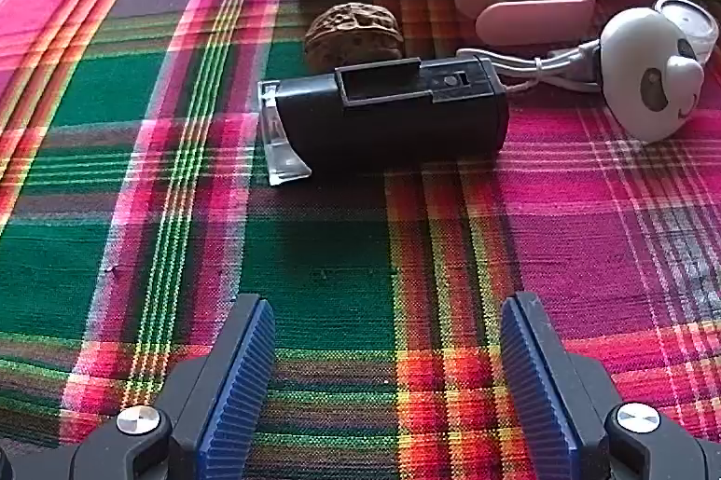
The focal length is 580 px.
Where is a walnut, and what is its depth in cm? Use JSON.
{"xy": [353, 32], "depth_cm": 16.9}
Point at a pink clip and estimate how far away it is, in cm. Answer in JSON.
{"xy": [545, 6], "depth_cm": 19.0}
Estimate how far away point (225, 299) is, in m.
0.13
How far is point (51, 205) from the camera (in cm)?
14.9
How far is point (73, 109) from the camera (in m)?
0.18
